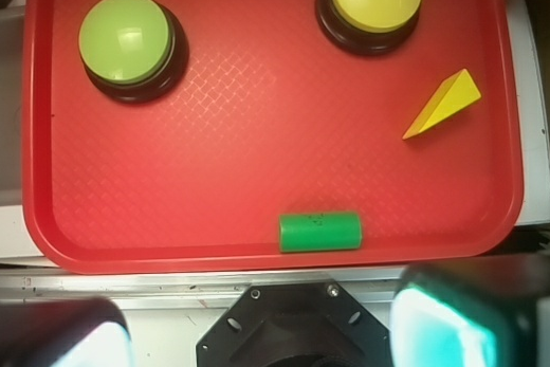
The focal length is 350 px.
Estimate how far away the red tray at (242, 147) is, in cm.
29.2
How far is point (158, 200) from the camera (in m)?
0.29
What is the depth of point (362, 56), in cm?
29.4
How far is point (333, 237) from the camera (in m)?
0.26
